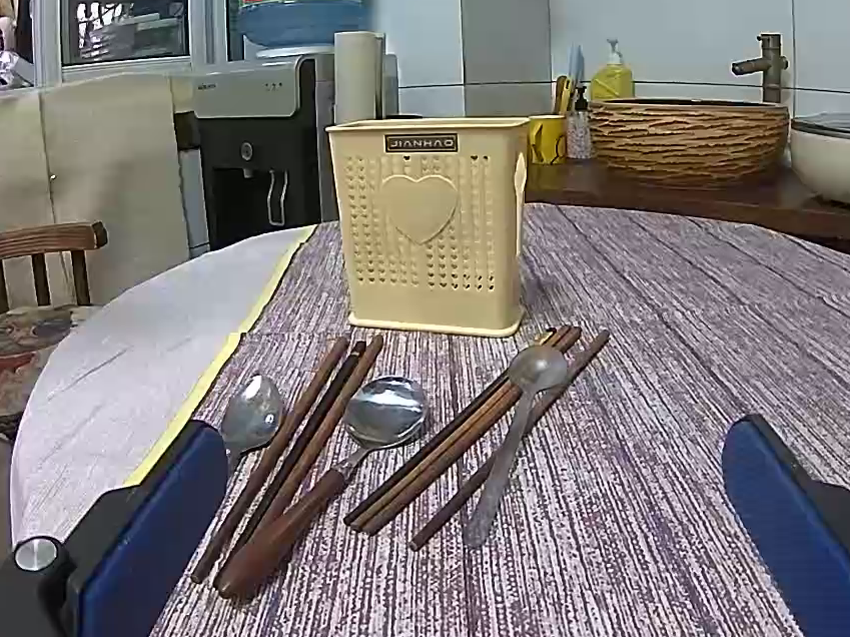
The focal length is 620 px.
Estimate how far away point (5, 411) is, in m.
0.532
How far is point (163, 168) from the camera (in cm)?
113.2
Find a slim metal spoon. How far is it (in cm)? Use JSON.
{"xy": [522, 421], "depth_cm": 33.2}
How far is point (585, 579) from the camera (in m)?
0.213
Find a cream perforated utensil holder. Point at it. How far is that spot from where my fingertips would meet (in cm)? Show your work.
Where the fingertips would meet: pixel (475, 416), depth ~ 12.9 cm
Cream perforated utensil holder: pixel (432, 225), depth ~ 43.8 cm
Forward = object depth - fingertip depth = 43.8 - 12.9 = 30.9 cm
Right of the fingertips ~ -2.9 cm
Down from the fingertips ~ -5.1 cm
Distance = sqrt(forward**2 + right**2 + down**2) = sqrt(30.9**2 + (-2.9)**2 + (-5.1)**2) = 31.5 cm
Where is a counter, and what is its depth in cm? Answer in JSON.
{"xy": [722, 190], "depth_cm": 95.3}
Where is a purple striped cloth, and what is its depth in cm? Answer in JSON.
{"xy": [672, 501], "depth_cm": 25.6}
